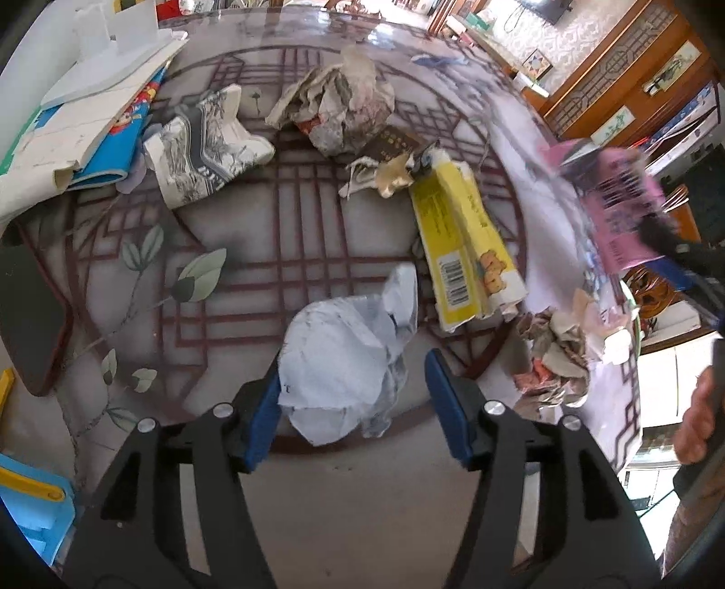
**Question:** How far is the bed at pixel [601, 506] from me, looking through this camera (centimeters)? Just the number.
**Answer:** not in the image

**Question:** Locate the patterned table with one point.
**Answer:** [281, 236]

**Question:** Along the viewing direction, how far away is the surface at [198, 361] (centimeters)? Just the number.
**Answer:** 13.3

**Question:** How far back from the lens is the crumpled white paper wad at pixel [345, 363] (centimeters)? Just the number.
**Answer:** 10.1

